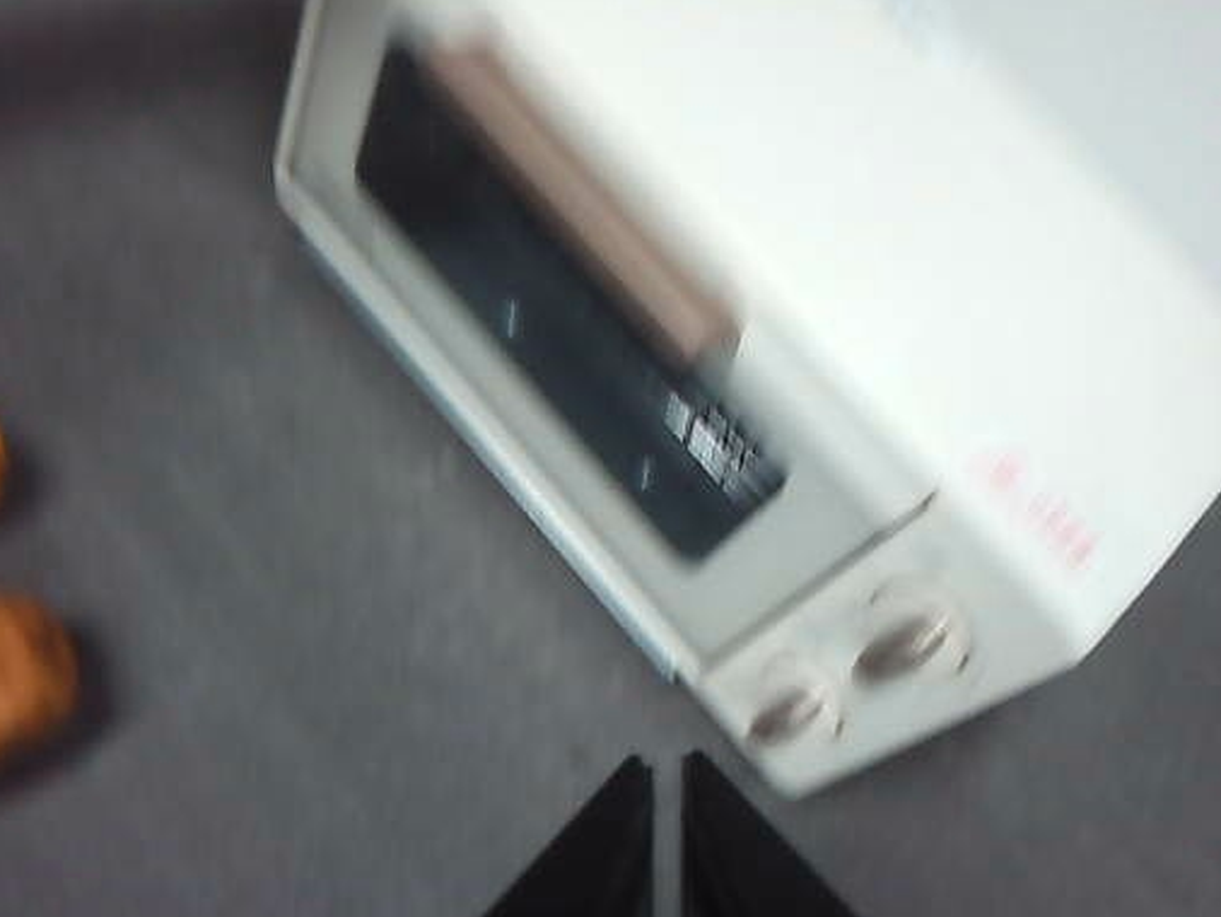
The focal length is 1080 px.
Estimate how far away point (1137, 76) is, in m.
0.67
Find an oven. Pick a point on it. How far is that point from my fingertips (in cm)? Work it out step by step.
Where the fingertips would meet: pixel (669, 789), depth ≈ 12.3 cm
Oven: pixel (836, 314), depth ≈ 33.8 cm
Forward = object depth - fingertip depth = 33.8 - 12.3 = 21.5 cm
Right of the fingertips ≈ 5.3 cm
Down from the fingertips ≈ -9.6 cm
Distance = √(forward² + right² + down²) = √(21.5² + 5.3² + (-9.6)²) = 24.1 cm
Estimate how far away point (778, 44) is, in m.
0.40
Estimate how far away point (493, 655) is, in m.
0.46
